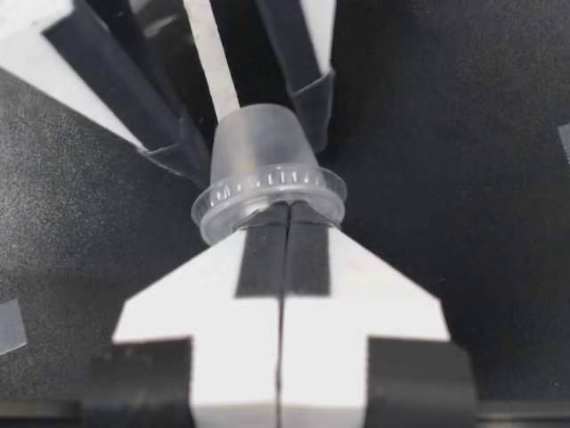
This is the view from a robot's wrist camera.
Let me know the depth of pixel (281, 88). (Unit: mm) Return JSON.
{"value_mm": 194}
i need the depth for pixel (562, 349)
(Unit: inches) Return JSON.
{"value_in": 6.8}
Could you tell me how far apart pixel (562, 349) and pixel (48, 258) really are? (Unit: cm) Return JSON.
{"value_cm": 17.7}
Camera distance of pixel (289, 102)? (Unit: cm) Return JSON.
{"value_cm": 19.3}
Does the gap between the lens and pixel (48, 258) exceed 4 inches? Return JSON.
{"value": true}
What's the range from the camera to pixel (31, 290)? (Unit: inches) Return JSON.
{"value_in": 8.2}
